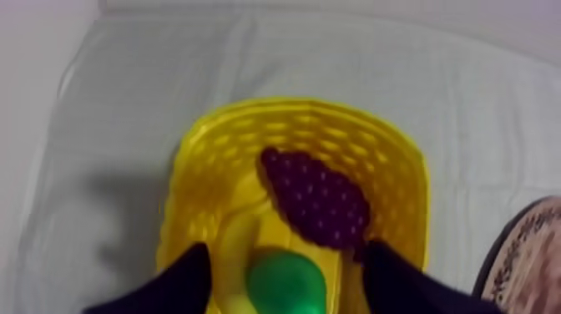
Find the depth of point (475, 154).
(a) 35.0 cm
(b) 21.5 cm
(a) 35.0 cm
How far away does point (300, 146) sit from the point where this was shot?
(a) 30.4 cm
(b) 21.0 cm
(a) 30.4 cm
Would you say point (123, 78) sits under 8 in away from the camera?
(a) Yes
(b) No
(b) No
